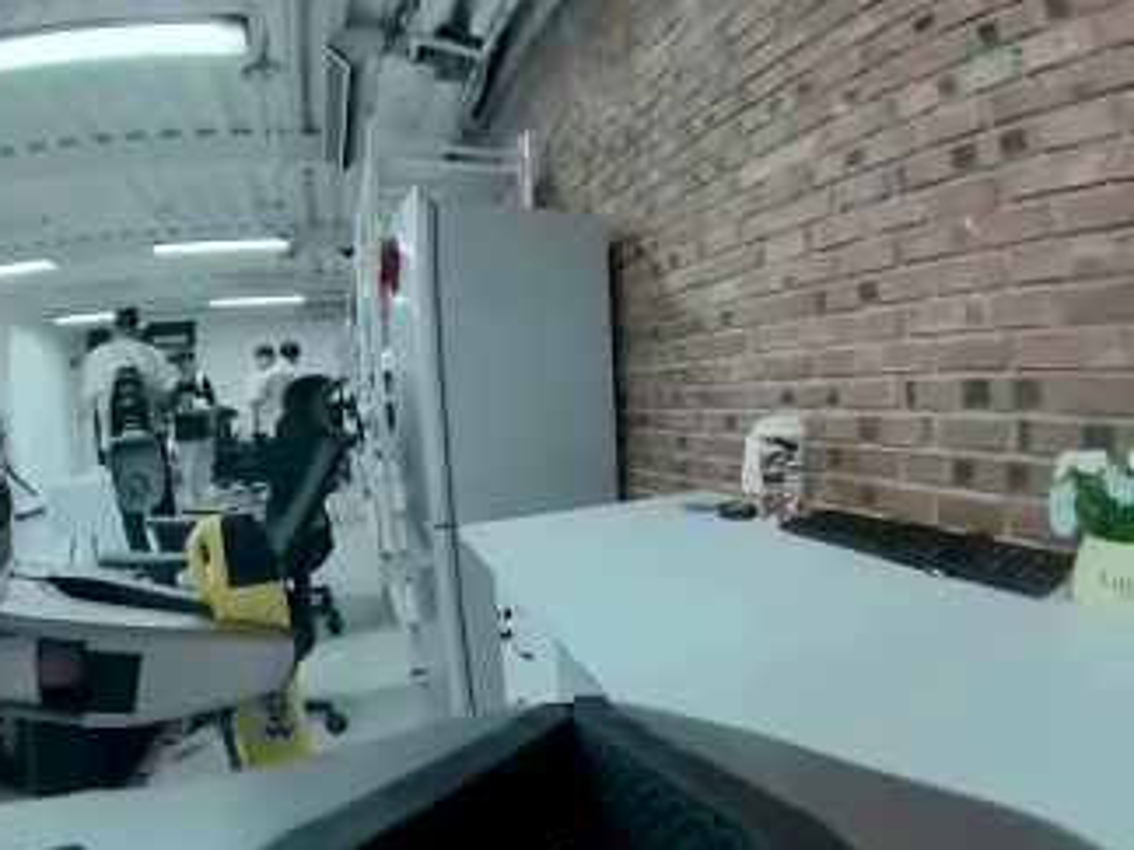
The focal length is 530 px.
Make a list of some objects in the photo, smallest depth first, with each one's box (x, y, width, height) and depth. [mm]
- black keyboard: [780, 511, 291, 87], 490 mm
- white cup: [742, 416, 66, 105], 859 mm

